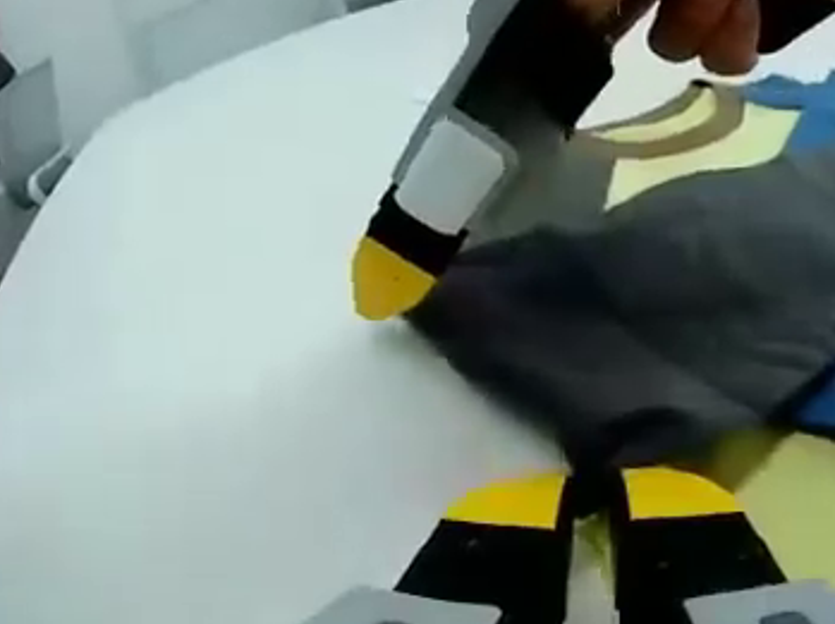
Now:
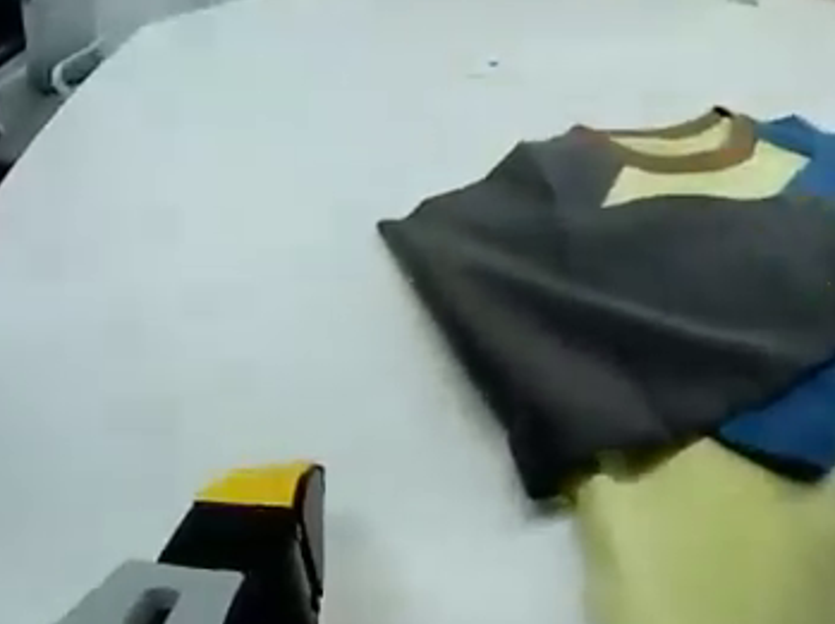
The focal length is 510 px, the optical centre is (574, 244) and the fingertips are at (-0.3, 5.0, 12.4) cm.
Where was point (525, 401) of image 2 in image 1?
[581, 419]
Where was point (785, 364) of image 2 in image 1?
out of view
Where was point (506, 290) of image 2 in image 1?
[531, 313]
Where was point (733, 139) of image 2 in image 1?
[719, 109]
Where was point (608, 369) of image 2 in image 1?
[655, 373]
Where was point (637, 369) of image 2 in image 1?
[685, 367]
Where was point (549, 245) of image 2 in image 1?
[563, 258]
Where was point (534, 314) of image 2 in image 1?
[568, 330]
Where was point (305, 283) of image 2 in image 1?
[318, 349]
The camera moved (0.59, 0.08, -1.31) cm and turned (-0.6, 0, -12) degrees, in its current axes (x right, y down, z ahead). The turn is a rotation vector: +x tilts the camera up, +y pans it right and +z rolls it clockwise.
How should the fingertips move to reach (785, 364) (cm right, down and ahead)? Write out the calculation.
In image 1: out of view, so can't triangulate
Depth ~ 18.0 cm
Right of the camera ~ 8.1 cm
Down from the camera ~ 4.6 cm
From the fingertips = (right, down, depth) - fingertips = (8.1, 4.6, 18.0) - (-0.3, 5.0, 12.4) = (8.4, -0.4, 5.6) cm
Is that point where the fingertips would close? no
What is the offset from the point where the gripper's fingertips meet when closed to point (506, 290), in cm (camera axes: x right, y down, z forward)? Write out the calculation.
In image 1: (531, 313)
Lens distortion: small
With the camera's turn undone = (531, 313) rotated by (0.6, 0, 12) degrees = (518, 297)
Shift in x = 518 - 506 = 12 px
Pixels from centre = 518 - 574 = -56 px
Depth = (focal length * move right - pixels from centre * move ahead) / shift = (510 * 0.59 - (-56) * (-1.31)) / 12 = (300.9 - 73.36) / 12 = 227.54 / 12 = 19.0 cm
Right of the camera = (x - centre x) * depth / focal length = (506 - 574) * 19.0 / 510 = -2.5 cm
Down from the camera = (y - centre y) * depth / focal length = (290 - 244) * 19.0 / 510 = 1.7 cm
From the fingertips = (right, down, depth) - fingertips = (-2.5, 1.7, 19.0) - (-0.3, 5.0, 12.4) = (-2.2, -3.3, 6.6) cm
Is that point where the fingertips would close? no
